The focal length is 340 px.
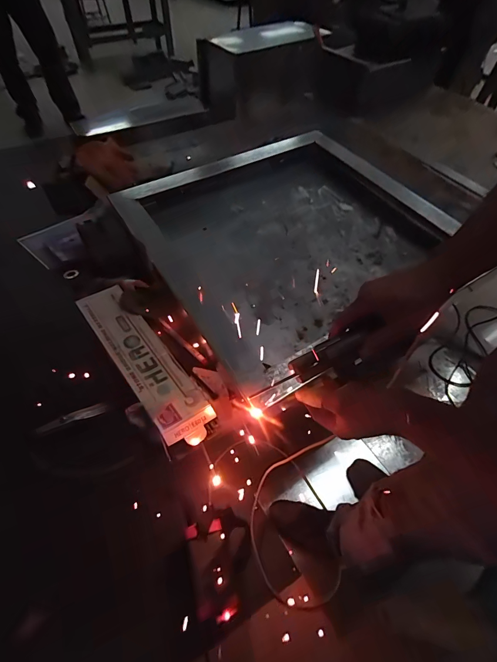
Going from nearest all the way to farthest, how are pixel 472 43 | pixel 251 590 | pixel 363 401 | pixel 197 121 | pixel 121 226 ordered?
pixel 363 401 < pixel 121 226 < pixel 251 590 < pixel 197 121 < pixel 472 43

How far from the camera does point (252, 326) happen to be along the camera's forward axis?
62.7 centimetres

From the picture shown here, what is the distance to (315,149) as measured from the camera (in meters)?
0.902

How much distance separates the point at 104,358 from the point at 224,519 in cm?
60.8

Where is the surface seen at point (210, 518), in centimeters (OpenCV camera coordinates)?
(-10.5, 51.3, 93.2)

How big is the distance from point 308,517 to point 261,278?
75.8 cm

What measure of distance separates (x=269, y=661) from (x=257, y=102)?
1816 millimetres

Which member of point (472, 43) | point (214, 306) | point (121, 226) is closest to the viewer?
point (214, 306)

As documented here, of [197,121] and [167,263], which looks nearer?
[167,263]

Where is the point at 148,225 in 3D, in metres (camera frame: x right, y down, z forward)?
(-0.221, -0.235, 0.756)

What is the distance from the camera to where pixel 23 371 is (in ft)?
2.311

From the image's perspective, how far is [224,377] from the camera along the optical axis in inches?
23.01

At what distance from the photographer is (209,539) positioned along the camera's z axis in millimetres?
893

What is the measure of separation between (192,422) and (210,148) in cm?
93.0

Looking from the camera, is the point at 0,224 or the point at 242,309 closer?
the point at 242,309

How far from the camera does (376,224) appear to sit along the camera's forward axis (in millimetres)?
798

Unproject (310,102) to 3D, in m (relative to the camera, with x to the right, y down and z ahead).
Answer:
(0.261, -0.961, 1.436)

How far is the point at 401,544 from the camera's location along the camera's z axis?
612mm

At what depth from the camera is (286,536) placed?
1.002m

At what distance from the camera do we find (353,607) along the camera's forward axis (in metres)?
0.840

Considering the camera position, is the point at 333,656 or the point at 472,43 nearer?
the point at 333,656

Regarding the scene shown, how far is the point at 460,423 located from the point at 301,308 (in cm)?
34.1

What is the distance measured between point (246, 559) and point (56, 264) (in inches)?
36.51
